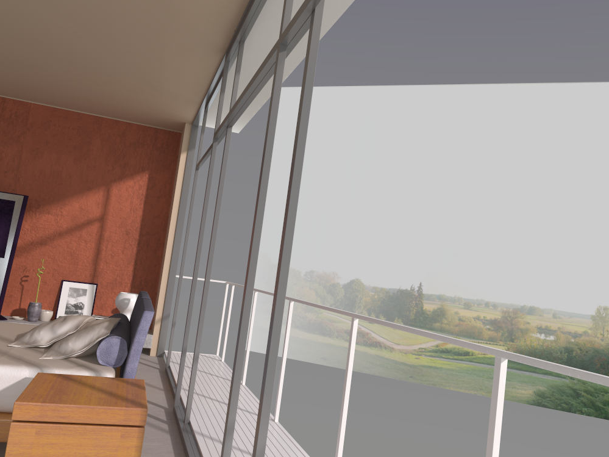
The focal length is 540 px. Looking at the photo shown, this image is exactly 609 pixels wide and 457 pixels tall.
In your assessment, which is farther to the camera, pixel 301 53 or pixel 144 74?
pixel 144 74

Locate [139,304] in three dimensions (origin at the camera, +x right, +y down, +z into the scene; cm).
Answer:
(-120, 55, 395)

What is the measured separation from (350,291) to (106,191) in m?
17.1

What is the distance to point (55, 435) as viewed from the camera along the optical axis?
2365mm

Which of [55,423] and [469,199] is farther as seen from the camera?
[469,199]

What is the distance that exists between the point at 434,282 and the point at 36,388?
2100cm

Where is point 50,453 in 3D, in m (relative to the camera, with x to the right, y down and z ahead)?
(-1.11, 0.98, 2.36)

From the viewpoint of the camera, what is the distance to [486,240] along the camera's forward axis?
2193cm

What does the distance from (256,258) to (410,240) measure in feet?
69.0

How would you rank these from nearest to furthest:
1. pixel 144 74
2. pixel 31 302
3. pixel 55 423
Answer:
pixel 55 423 → pixel 144 74 → pixel 31 302

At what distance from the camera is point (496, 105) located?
22497mm

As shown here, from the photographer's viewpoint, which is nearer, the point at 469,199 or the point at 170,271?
the point at 170,271

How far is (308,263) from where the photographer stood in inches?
969

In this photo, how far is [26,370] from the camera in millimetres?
2992

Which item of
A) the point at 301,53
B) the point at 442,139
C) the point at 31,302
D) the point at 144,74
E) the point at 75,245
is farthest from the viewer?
the point at 442,139

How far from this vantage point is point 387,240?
76.8 feet

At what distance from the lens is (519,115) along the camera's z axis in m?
22.1

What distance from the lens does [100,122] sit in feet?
24.9

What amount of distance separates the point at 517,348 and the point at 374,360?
5.70 metres

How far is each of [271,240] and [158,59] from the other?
20.3m

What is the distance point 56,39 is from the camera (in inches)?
198

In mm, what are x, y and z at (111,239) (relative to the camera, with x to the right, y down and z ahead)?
(-2697, 154, 7555)

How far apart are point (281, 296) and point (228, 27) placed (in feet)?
9.53
